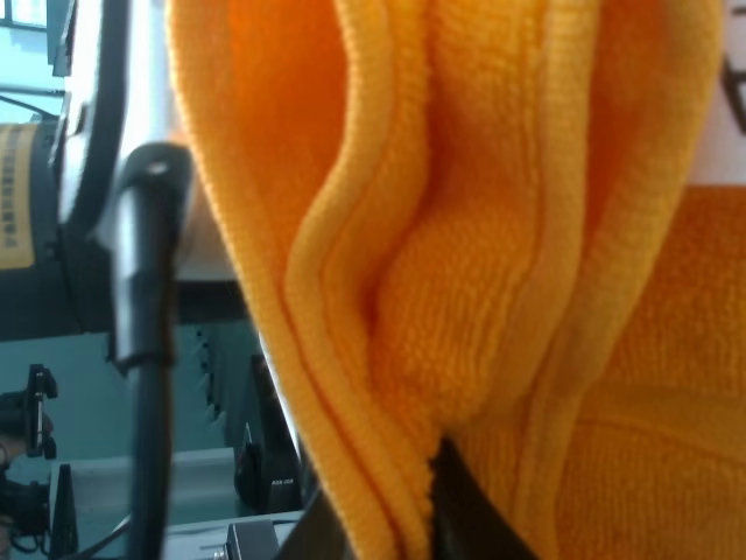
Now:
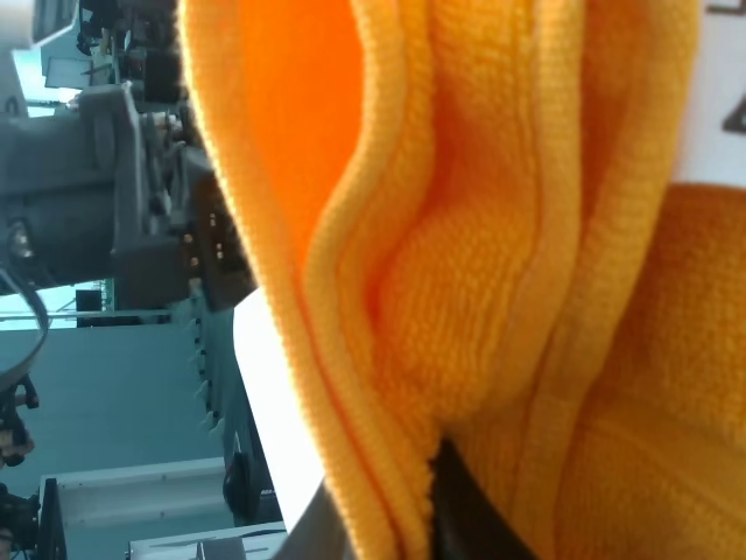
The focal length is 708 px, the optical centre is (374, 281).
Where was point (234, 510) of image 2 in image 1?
[245, 501]
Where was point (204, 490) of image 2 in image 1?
[215, 480]
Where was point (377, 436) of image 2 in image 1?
moved
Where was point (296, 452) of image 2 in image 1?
hidden
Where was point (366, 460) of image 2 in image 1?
moved
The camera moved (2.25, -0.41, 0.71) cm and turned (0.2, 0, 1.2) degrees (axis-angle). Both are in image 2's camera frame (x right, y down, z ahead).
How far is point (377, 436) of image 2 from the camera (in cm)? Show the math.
In image 1: it moved, so can't triangulate
Depth ~ 9.4 cm
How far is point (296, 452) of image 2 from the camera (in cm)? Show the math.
In image 1: hidden, so can't triangulate
Depth ~ 42.3 cm
